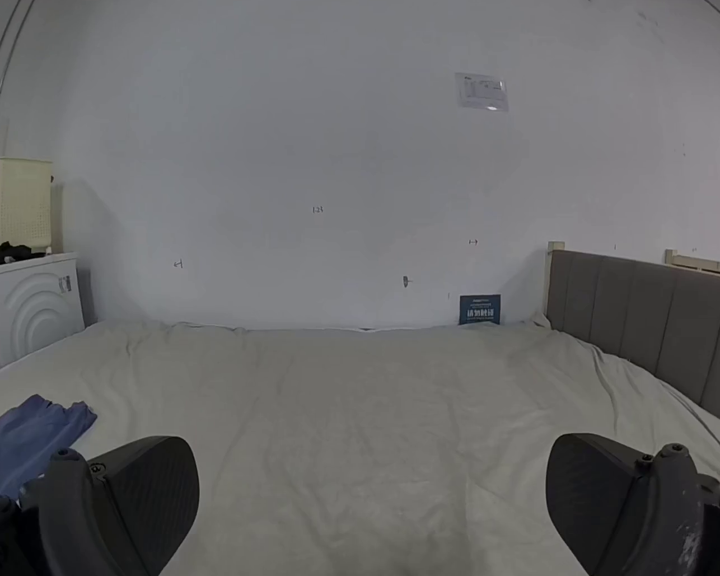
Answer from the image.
Question: What's the z-distance of the point at (204, 72) from the camera, in cm? Reply in plain English.
Answer: Roughly 110.3 cm.

Question: Give me the range from the camera to the point at (341, 432). Measure in cm. Reply in plain English.
Answer: About 55.2 cm.

Question: Straight-line distance, the point at (280, 11) to the point at (204, 72), in cm? Reply in plain English.
Answer: 43.9 cm or so.

Question: Can you tell how far the point at (286, 275) is from the camera, in cm? Reply in plain English.
Answer: Its depth is about 124.0 cm.

Question: What distance separates the point at (583, 102) from the camera, in cm? Reply in plain English.
Answer: Looks like 104.6 cm.

Question: Tell me the distance from the viewpoint to the point at (280, 11). Measure in cm. Reply in plain English.
Answer: I'd say 103.7 cm.

Question: How distant is the point at (547, 442) from the point at (583, 102), in cm? Reply in plain English.
Answer: 144.7 cm

Question: Based on this photo, what's the distance between the point at (341, 432) and the point at (349, 169), in cm? Reply in plain English.
Answer: About 94.7 cm, straight-line.

